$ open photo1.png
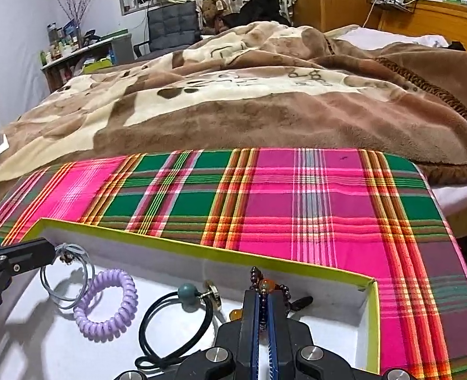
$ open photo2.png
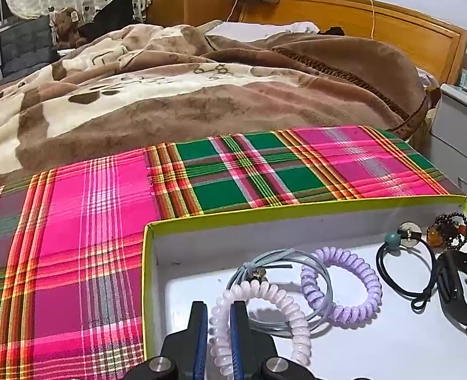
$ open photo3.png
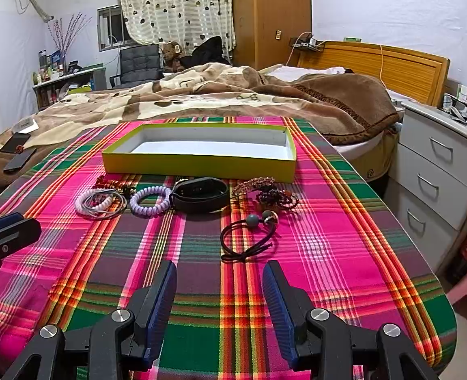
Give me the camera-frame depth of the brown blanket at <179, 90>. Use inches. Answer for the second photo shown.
24.0

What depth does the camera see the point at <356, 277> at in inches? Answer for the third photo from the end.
5.2

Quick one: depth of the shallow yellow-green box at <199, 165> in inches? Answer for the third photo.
12.8

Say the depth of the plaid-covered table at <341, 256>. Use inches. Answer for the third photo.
8.2

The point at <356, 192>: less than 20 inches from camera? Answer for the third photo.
Yes

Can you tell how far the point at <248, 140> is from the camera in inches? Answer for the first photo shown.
19.2

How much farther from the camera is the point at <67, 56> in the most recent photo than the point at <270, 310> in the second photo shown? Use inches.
76.3

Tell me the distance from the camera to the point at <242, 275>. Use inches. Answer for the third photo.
7.5

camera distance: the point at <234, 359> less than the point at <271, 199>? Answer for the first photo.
Yes

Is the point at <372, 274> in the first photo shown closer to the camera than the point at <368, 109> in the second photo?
Yes

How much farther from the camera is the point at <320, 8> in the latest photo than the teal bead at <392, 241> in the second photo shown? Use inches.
59.4

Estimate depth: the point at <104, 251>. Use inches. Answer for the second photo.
6.7

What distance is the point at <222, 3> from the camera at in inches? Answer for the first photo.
77.8

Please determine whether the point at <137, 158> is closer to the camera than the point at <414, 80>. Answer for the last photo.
Yes

